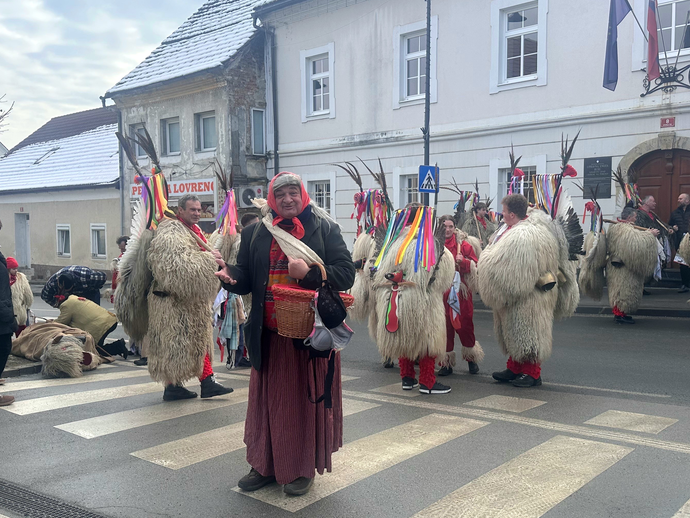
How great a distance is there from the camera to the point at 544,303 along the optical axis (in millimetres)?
6875

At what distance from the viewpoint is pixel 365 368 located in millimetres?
8372

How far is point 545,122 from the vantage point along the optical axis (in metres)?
15.4

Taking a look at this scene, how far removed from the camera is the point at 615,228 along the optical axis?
11295 mm

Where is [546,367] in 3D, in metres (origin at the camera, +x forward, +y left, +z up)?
(8.08, -2.29, -1.24)

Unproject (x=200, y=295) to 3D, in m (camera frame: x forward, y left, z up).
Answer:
(6.25, 1.27, -0.32)

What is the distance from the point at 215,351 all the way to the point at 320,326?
331 cm

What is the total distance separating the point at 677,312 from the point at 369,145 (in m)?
9.61

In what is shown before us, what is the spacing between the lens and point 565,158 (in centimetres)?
875

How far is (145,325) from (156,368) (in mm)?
439

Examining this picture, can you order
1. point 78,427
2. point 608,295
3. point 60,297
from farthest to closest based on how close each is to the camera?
point 608,295 → point 60,297 → point 78,427

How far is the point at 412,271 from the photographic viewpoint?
21.7 ft

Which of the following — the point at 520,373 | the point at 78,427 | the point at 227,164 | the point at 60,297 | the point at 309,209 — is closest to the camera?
the point at 309,209

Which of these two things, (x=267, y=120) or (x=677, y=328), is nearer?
(x=677, y=328)

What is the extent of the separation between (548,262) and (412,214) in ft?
4.58

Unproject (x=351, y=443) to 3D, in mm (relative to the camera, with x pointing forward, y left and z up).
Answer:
(5214, -51, -1346)

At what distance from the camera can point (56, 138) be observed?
3507cm

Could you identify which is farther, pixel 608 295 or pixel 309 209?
pixel 608 295

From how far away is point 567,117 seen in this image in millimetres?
15023

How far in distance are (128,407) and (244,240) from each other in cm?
277

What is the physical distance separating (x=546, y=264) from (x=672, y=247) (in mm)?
7931

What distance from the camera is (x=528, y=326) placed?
6.86 m

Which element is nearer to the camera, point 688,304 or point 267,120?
point 688,304
